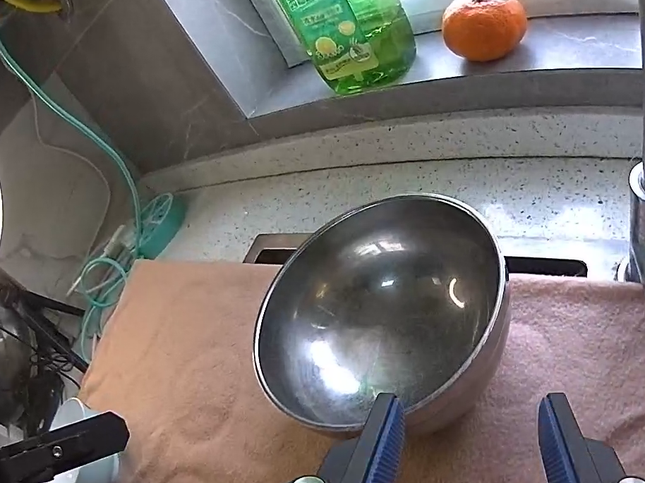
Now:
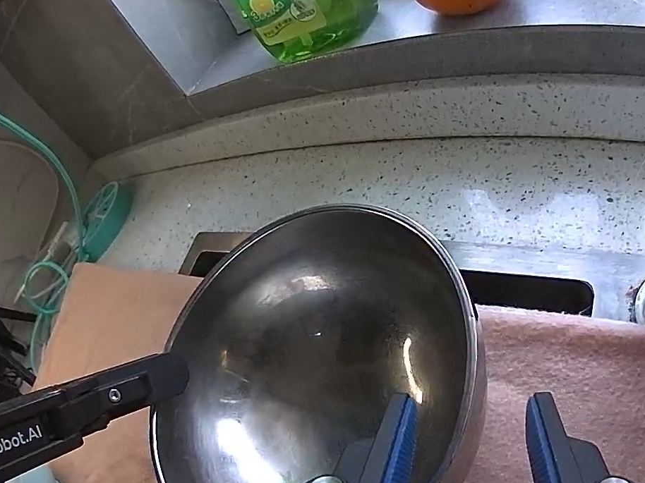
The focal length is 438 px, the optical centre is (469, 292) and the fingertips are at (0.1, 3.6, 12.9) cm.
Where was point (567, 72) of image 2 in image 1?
[566, 105]
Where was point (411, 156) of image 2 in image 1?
[444, 172]
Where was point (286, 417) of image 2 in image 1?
[364, 337]
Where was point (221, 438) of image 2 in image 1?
[312, 355]
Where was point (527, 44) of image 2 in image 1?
[535, 84]
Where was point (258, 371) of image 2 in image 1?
[342, 308]
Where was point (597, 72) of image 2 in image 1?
[589, 104]
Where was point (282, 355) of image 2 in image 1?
[359, 303]
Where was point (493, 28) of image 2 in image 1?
[509, 71]
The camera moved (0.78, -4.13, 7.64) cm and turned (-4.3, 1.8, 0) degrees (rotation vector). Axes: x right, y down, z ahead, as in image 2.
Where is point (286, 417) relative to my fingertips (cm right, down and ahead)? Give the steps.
Same point in image 1: (364, 337)
Lens distortion: too large to triangulate
Depth ≈ 17.1 cm
Right of the camera ≈ -7.9 cm
Down from the camera ≈ 5.3 cm
From the fingertips = (right, down, depth) - fingertips = (-7.9, 5.3, 17.1) - (0.1, 3.6, 12.9) = (-8.0, 1.7, 4.2) cm
If I closed now, would that point be between the fingertips? no
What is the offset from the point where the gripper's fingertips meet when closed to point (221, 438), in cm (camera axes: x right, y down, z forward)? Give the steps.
Same point in image 1: (312, 355)
Lens distortion: too large to triangulate
Depth ≈ 15.7 cm
Right of the camera ≈ -10.6 cm
Down from the camera ≈ 6.2 cm
From the fingertips = (right, down, depth) - fingertips = (-10.6, 6.2, 15.7) - (0.1, 3.6, 12.9) = (-10.7, 2.6, 2.8) cm
If I closed now, would that point be between the fingertips? no
